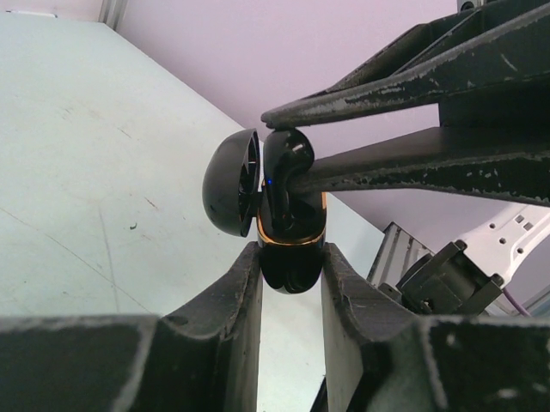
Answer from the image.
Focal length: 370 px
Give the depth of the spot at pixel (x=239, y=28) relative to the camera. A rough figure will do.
71 centimetres

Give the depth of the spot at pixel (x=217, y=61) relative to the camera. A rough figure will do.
75 centimetres

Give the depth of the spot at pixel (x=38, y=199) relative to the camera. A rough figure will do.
37 centimetres

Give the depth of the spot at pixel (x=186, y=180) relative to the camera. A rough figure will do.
51 centimetres

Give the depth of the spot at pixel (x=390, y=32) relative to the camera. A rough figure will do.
60 centimetres

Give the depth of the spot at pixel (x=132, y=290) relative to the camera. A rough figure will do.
34 centimetres

